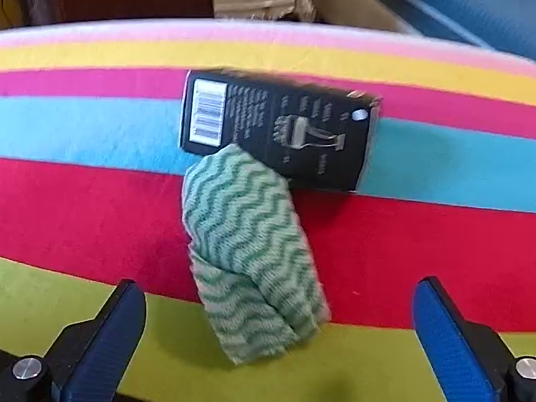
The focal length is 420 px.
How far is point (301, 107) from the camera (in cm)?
16.5
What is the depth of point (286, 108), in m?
0.167
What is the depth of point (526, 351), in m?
0.130
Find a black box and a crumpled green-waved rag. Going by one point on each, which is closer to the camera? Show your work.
Black box: at (281, 129), depth: about 16.8 cm
Crumpled green-waved rag: at (252, 253), depth: about 12.9 cm
Compare the depths: 12.9 < 16.8
Closer: crumpled green-waved rag
